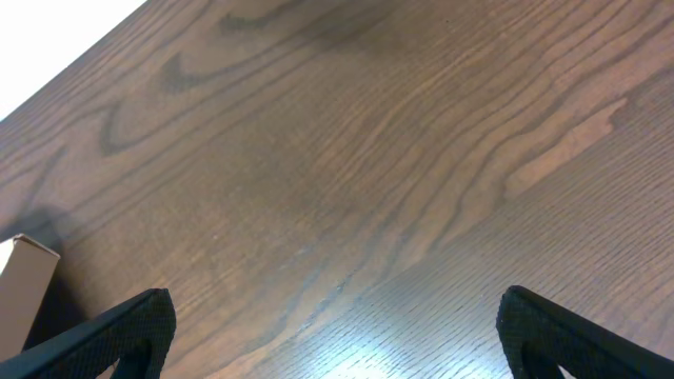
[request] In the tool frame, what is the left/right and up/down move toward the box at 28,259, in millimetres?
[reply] 274 mm to the left / 113 mm down.
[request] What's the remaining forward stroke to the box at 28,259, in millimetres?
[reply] About 175 mm.
